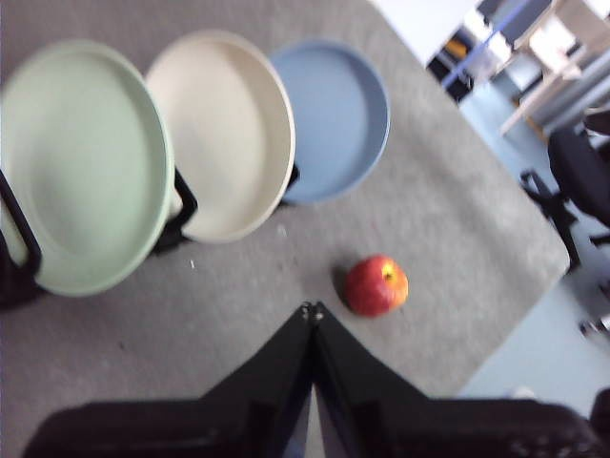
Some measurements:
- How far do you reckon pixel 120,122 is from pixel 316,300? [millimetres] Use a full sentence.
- A straight line from pixel 120,122 to pixel 316,300 would be 291 mm long.
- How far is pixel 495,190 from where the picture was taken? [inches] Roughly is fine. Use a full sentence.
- Relative to the camera, pixel 495,190 sits at a depth of 34 in.
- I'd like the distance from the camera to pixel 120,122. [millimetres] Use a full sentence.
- Pixel 120,122 sits 347 mm from the camera.
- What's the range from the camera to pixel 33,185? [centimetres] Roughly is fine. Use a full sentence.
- Relative to the camera, pixel 33,185 sits at a depth of 37 cm.
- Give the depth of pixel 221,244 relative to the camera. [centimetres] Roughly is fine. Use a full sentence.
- The camera sees pixel 221,244 at a depth of 49 cm.
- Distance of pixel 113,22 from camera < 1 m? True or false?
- true
